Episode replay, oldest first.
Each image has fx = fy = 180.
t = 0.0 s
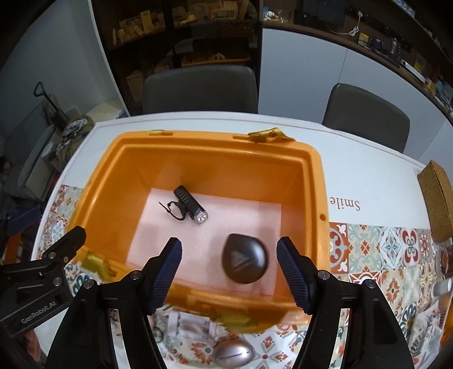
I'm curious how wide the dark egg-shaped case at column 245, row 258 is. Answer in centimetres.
5.8 cm

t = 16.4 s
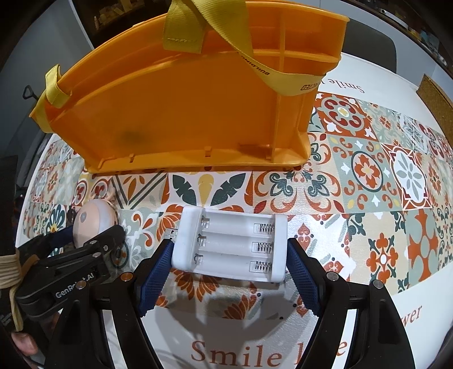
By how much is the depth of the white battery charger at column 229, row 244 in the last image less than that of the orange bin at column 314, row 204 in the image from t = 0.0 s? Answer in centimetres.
4.4 cm

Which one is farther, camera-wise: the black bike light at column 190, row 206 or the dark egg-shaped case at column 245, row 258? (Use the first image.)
the black bike light

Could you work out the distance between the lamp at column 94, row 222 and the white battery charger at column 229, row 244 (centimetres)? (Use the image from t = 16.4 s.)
13.8 cm

